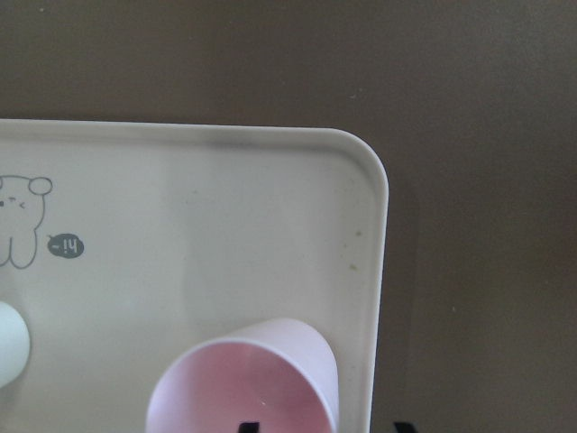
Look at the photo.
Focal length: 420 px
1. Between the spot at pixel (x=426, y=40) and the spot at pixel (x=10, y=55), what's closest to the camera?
The spot at pixel (x=426, y=40)
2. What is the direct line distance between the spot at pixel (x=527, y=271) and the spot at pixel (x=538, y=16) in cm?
13.1 centimeters
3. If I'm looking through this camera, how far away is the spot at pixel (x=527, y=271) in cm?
21.2 centimeters
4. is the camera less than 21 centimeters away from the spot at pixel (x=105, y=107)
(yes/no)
No
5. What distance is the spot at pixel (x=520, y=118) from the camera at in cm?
21.4 centimeters
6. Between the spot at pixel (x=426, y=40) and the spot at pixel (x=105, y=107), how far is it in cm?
20.1 centimeters
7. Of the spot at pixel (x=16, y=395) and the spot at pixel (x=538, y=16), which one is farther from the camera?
The spot at pixel (x=16, y=395)
